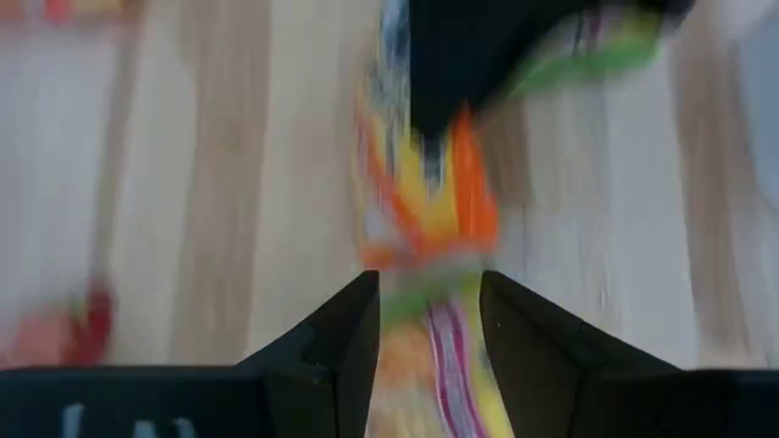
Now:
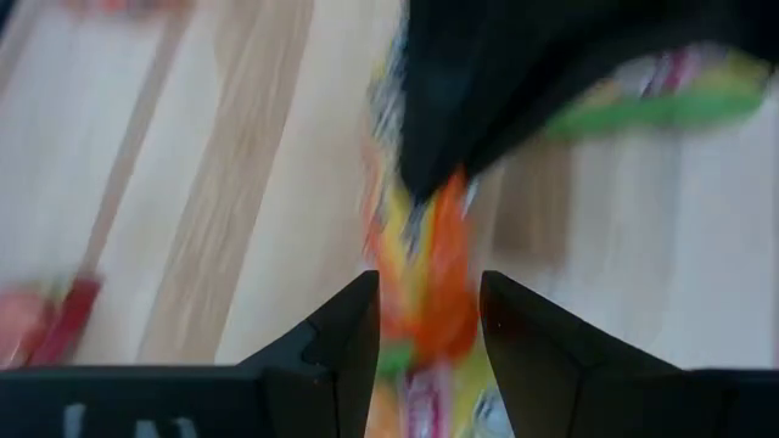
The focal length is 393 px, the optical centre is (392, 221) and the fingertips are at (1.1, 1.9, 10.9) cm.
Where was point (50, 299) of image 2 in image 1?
[73, 319]
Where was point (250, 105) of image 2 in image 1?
[228, 103]
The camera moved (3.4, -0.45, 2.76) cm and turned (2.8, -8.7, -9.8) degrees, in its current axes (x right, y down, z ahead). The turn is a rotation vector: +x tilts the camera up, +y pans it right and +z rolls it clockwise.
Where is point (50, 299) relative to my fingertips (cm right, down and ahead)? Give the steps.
Same point in image 1: (73, 319)
Lens distortion: small
Without the rotation = (73, 319) rotated by (-2.8, 8.7, 9.8) degrees = (147, 282)
Shift in x = 147 − 50 = 97 px
Pixels from centre = 147 − 392 = -245 px
Depth = (focal length × move right − pixels from centre × move ahead) ÷ shift = (393 × 3.4 − (-245) × 2.76) ÷ 97 = (1336.2 − (-676.2)) ÷ 97 = 2012.4 ÷ 97 = 20.7 cm
Right of the camera ≈ -18.3 cm
Down from the camera ≈ 4.2 cm
From the fingertips = (right, down, depth) − fingertips = (-18.3, 4.2, 20.7) − (1.1, 1.9, 10.9) = (-19.4, 2.3, 9.8) cm
Between the fingers? no
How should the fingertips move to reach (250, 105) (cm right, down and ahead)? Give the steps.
Same point in image 1: (228, 103)
Lens distortion: small
Without the rotation = (228, 103) rotated by (-2.8, 8.7, 9.8) degrees = (315, 109)
Shift in x = 315 − 250 = 65 px
Pixels from centre = 315 − 392 = -77 px
Depth = (focal length × move right − pixels from centre × move ahead) ÷ shift = (393 × 3.4 − (-77) × 2.76) ÷ 65 = (1336.2 − (-212.52)) ÷ 65 = 1548.72 ÷ 65 = 23.8 cm
Right of the camera = (x − centre x) × depth ÷ focal length = (250 − 392) × 23.8 ÷ 393 = -8.6 cm
Down from the camera = (y − centre y) × depth ÷ focal length = (105 − 221) × 23.8 ÷ 393 = -7.0 cm
From the fingertips = (right, down, depth) − fingertips = (-8.6, -7.0, 23.8) − (1.1, 1.9, 10.9) = (-9.7, -8.9, 12.9) cm
Between the fingers? no
